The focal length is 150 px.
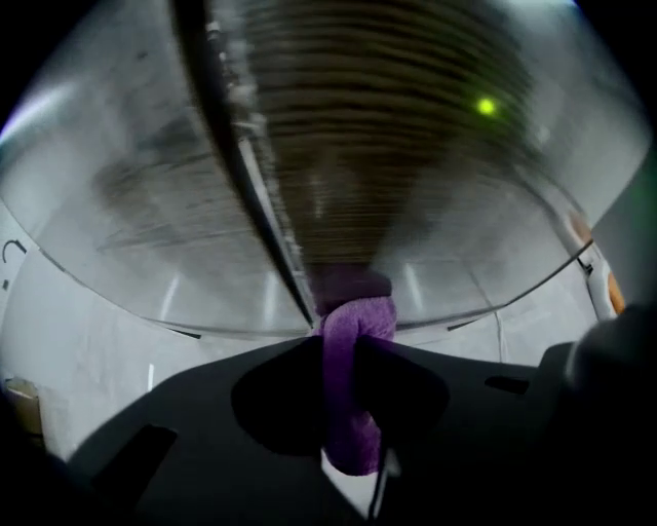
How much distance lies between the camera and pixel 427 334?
38.3 cm
